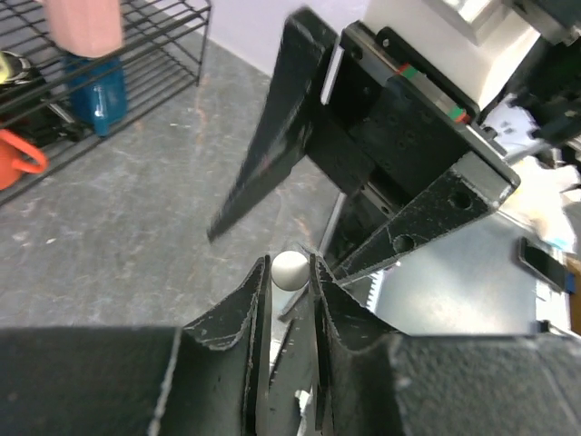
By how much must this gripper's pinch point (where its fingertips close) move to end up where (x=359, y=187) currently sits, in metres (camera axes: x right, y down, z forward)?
(0.038, -0.036, 0.050)

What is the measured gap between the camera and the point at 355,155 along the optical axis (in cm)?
18.3

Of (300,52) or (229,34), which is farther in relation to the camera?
(229,34)

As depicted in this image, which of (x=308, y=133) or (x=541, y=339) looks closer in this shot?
(x=541, y=339)

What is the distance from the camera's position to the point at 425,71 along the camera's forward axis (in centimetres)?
13.3

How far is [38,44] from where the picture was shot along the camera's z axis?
581 millimetres

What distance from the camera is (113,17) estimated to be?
1.389 ft

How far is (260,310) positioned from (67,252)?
0.484 m

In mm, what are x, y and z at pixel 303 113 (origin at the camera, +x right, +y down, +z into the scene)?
(4, -49, 165)

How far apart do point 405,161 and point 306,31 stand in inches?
2.66

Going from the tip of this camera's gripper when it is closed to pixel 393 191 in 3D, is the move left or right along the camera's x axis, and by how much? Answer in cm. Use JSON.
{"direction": "right", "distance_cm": 5.2}

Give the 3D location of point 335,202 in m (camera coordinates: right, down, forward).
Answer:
(0.075, -0.032, 0.678)

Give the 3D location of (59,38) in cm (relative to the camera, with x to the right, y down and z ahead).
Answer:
(-28.5, -21.8, 42.4)

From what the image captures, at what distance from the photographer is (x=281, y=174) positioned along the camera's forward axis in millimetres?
209

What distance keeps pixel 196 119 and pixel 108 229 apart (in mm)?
251

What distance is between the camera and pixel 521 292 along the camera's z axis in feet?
2.519

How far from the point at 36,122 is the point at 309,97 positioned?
46.9cm

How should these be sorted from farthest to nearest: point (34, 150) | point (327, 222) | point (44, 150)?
point (327, 222)
point (44, 150)
point (34, 150)

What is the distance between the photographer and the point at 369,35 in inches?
5.54

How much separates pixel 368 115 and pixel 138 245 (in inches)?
17.67

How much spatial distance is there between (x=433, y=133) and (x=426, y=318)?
1.921 ft

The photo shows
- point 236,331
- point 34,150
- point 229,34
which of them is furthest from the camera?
point 229,34

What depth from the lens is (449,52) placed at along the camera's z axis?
0.125m

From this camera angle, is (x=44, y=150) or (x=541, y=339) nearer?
(x=541, y=339)

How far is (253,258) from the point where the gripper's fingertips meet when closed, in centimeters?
43.0

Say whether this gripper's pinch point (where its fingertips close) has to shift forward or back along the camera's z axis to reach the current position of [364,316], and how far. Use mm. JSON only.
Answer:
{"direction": "back", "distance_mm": 63}

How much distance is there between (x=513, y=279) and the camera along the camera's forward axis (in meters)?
0.774
